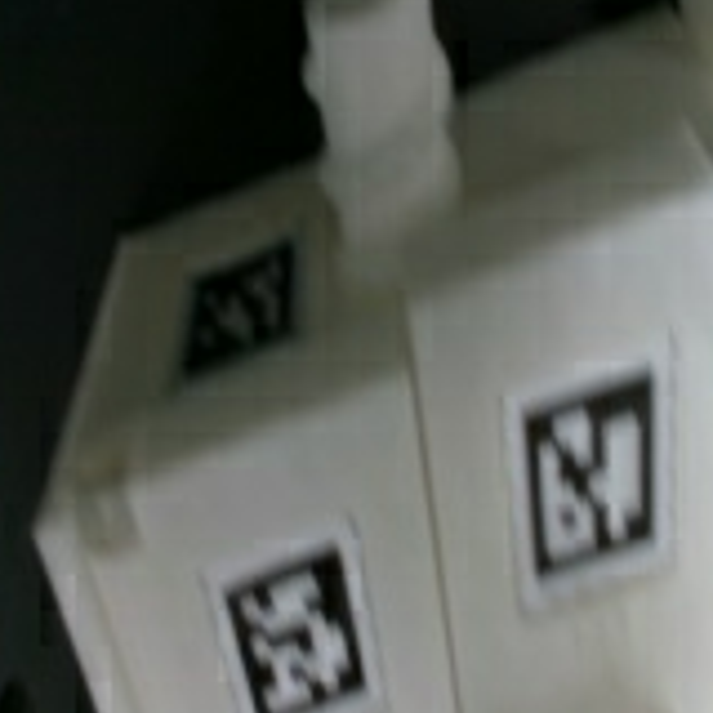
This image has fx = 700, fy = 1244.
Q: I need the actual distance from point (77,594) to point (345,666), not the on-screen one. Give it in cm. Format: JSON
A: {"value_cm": 4.4}
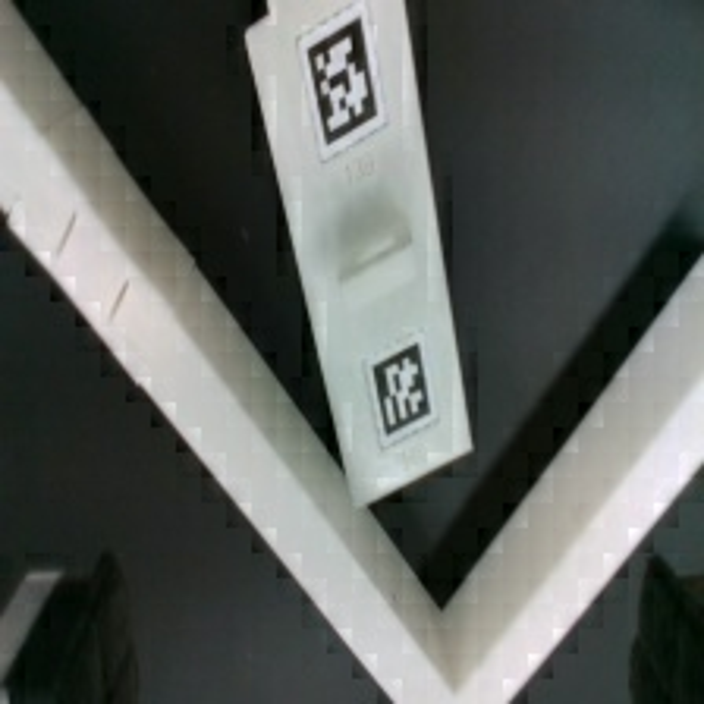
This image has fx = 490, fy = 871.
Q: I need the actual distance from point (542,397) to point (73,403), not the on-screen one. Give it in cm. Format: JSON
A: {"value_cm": 20.5}
